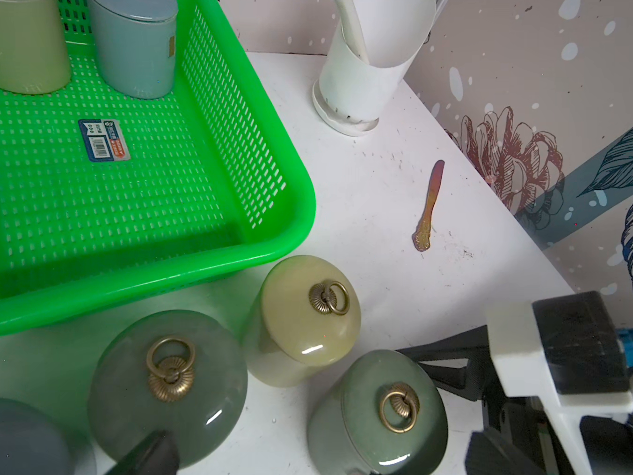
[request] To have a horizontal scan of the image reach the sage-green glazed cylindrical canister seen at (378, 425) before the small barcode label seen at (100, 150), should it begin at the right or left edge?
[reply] right
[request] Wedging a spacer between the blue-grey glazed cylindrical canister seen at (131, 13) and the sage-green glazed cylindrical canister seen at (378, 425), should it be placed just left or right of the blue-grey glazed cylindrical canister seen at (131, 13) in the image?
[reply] right
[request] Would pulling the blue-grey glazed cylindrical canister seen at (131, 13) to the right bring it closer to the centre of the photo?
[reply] yes
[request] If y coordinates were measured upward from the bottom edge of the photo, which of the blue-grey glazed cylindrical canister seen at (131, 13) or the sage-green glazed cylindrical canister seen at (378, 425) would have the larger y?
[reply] the blue-grey glazed cylindrical canister
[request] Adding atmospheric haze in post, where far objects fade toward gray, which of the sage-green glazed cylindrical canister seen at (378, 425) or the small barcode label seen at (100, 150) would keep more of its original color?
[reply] the sage-green glazed cylindrical canister
